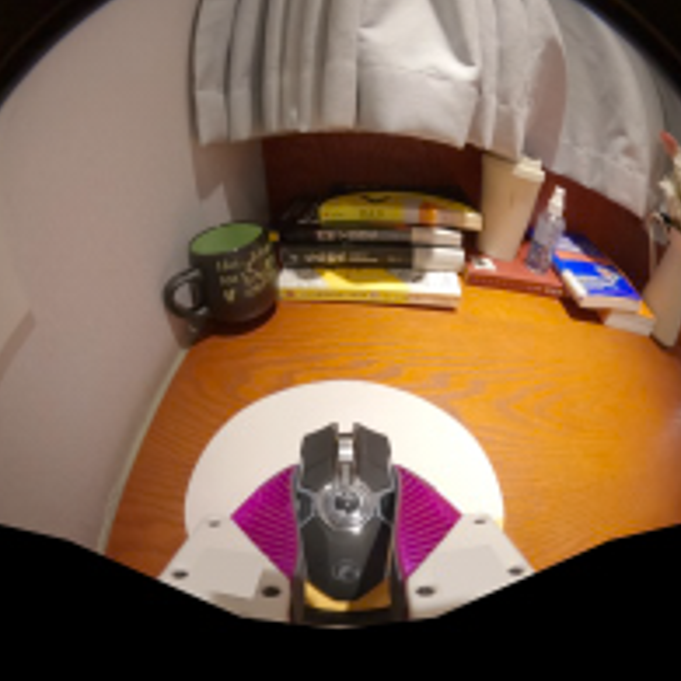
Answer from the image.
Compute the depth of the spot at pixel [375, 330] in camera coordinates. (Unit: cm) The camera is 32.2 centimeters from the spot at pixel [375, 330].
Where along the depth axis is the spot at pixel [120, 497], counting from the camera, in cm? I'd estimate 17.9 centimeters.
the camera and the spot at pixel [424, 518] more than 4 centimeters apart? Yes
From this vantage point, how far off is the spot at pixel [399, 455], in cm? The camera is 21.3 centimeters from the spot at pixel [399, 455].
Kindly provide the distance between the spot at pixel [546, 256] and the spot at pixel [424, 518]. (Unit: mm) The distance is about 409 millimeters.
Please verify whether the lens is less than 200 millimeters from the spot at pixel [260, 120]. No
